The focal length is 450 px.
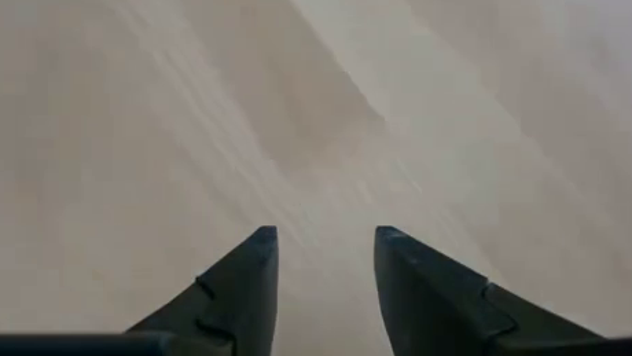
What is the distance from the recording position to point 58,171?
17.0 cm

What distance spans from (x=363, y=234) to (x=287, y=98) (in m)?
0.065

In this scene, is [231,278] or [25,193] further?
[25,193]

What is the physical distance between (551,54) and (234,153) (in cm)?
14.4

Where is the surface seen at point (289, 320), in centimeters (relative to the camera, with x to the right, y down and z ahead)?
(-0.9, 4.8, 15.1)

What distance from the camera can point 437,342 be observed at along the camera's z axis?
75mm

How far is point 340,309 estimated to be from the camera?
0.153 meters

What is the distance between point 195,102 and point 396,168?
0.087 m

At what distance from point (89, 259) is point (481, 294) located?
0.138 meters

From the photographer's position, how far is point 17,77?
18.7cm

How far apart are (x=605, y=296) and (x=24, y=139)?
226 millimetres

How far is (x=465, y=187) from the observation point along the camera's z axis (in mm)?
173

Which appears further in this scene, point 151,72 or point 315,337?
point 151,72

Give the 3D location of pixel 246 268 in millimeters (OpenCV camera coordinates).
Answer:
(-13, 16, 80)

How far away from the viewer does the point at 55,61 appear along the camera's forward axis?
191mm

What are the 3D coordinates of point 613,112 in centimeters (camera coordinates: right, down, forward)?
(12.0, -2.7, 18.9)

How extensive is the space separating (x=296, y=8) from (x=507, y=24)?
3.79 inches

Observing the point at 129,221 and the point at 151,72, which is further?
the point at 151,72

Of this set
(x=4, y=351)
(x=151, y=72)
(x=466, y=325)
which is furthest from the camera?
(x=151, y=72)

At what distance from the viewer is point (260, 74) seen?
7.52 inches

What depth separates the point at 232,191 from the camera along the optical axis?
169 millimetres

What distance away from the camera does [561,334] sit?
6.1 centimetres

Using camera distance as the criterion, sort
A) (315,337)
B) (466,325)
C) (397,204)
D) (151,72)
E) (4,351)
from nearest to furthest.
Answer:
(4,351) < (466,325) < (315,337) < (397,204) < (151,72)
